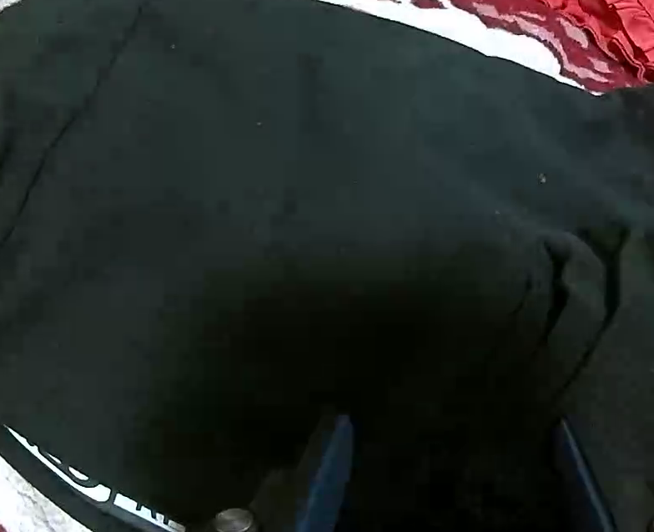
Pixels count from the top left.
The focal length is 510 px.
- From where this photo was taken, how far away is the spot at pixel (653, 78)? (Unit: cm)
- Its depth is about 26.3 cm.
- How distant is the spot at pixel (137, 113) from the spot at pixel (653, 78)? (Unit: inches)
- It's about 11.6 in.
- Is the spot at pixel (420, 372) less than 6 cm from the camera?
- Nope.
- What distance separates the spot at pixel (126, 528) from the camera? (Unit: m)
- About 0.116 m from the camera.
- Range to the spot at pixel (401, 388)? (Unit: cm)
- Close to 12.3 cm.
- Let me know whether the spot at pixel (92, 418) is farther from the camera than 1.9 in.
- Yep.
